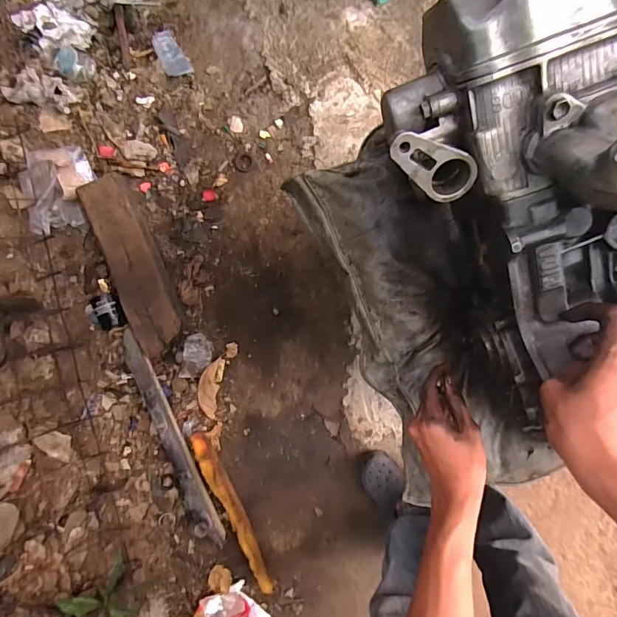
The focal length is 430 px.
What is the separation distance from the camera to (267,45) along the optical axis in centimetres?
115.6

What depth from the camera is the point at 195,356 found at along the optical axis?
109.4 cm

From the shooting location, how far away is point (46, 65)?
1089 millimetres

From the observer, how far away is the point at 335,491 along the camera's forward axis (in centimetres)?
109.1

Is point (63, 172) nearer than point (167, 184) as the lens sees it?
Yes

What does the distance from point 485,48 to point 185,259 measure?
3.113 ft

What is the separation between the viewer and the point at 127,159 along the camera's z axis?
1100 millimetres

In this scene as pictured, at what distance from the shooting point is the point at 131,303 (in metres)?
1.041

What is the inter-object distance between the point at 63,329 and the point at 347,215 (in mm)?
801

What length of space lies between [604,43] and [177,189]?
100.9 centimetres

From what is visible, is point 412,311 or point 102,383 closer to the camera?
point 412,311

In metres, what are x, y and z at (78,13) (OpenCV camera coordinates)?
(-0.610, -0.782, 1.131)

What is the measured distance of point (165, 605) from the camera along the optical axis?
1.051 metres

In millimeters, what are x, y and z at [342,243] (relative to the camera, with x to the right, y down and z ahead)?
(46, -90, 587)

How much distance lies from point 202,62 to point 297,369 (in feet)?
2.823

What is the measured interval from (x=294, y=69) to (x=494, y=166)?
100.0 centimetres

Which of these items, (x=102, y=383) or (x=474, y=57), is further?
(x=102, y=383)

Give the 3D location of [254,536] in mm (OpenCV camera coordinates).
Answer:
(-130, 555, 1043)

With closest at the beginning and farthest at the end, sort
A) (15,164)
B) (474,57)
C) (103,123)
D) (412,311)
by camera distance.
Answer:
1. (474,57)
2. (412,311)
3. (15,164)
4. (103,123)

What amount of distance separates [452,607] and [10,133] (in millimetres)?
1249

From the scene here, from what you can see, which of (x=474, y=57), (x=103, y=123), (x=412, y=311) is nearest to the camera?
(x=474, y=57)

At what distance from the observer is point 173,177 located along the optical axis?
3.726 feet

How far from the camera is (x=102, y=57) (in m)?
1.124
